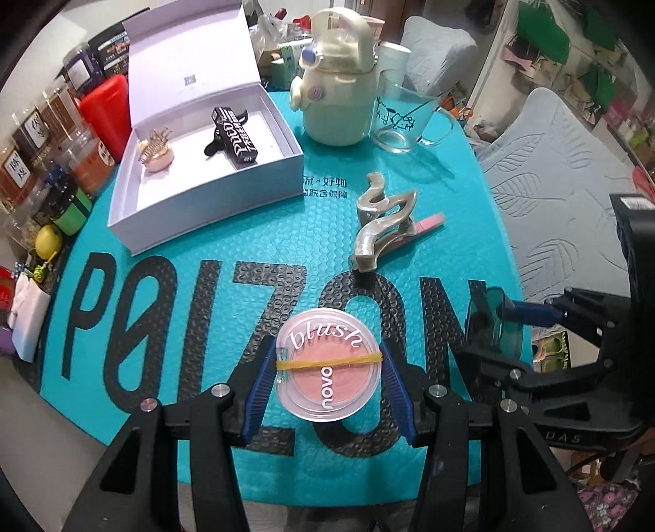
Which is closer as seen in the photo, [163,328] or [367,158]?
[163,328]

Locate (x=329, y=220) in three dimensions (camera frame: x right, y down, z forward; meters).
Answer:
(0.003, -0.060, 0.265)

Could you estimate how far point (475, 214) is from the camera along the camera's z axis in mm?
289

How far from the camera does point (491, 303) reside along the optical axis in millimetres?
155

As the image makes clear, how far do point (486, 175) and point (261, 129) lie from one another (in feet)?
1.451

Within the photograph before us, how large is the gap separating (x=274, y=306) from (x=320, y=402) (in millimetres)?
129

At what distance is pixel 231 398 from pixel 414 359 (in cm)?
18.1

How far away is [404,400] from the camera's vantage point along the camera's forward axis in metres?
0.076

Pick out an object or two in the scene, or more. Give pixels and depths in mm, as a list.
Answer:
- round blush compact (328, 366): 111 mm
- white box (205, 172): 286 mm
- teal mat (229, 242): 248 mm
- pink stick (430, 223): 262 mm
- black tube (236, 137): 273 mm

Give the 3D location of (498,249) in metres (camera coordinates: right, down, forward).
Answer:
(0.222, -0.035, 0.266)

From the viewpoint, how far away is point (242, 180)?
22.5 centimetres

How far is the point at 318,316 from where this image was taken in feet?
0.387

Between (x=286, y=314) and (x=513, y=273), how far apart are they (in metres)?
0.276

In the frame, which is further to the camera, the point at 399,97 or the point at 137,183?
the point at 137,183

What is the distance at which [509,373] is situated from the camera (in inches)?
4.19

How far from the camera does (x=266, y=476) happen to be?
0.516 ft

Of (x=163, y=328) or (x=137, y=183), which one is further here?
(x=137, y=183)

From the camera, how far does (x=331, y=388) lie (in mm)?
108
